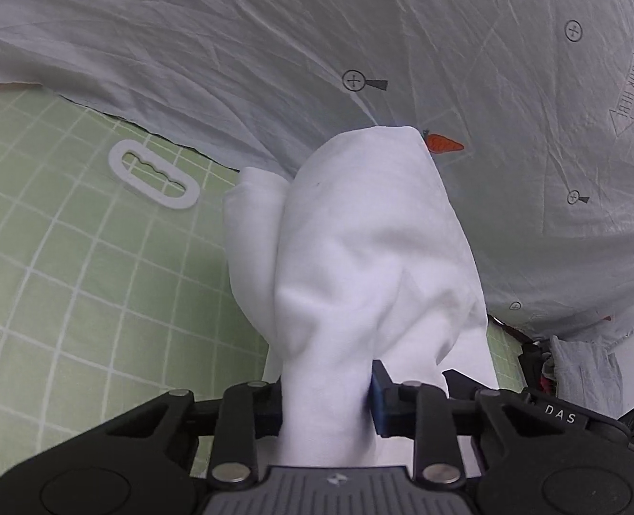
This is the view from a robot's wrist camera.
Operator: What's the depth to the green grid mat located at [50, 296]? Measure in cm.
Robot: 18.0 centimeters
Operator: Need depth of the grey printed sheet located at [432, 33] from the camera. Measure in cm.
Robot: 32.5 centimeters
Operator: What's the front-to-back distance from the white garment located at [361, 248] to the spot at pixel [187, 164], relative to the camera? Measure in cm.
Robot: 20.2 centimeters
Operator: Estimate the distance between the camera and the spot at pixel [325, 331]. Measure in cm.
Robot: 12.4 centimeters
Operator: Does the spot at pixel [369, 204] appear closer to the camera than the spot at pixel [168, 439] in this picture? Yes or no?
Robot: no
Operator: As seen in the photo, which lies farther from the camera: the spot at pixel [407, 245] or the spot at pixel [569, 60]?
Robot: the spot at pixel [569, 60]
